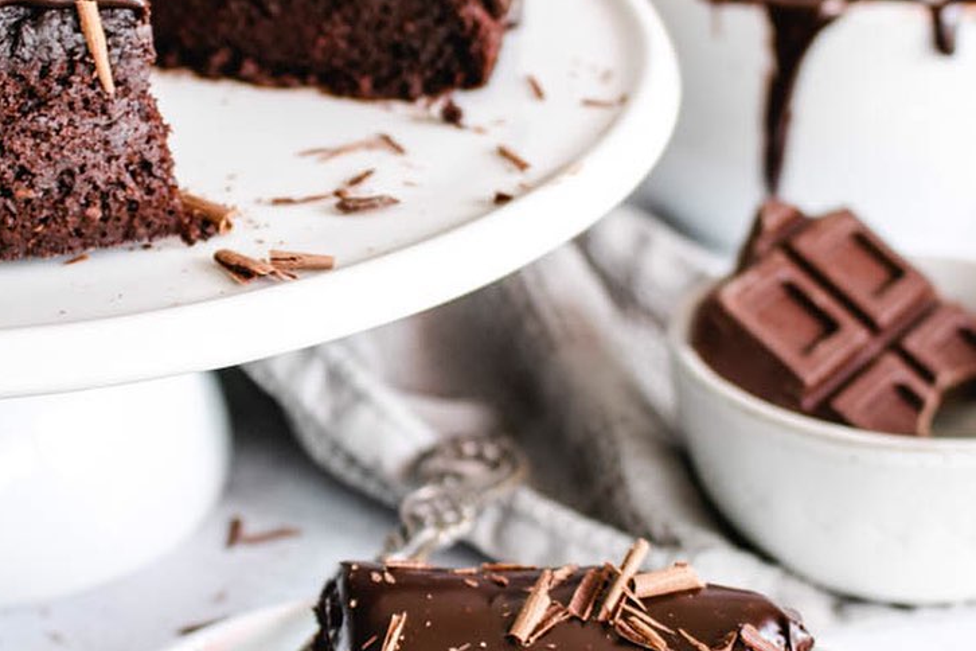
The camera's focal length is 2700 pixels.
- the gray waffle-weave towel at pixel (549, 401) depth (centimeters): 64.2
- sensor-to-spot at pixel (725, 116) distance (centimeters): 69.5
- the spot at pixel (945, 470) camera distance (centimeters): 54.2
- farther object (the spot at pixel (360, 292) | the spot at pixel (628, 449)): spot at pixel (628, 449)
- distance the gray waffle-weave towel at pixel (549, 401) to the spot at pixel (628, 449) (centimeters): 3.6
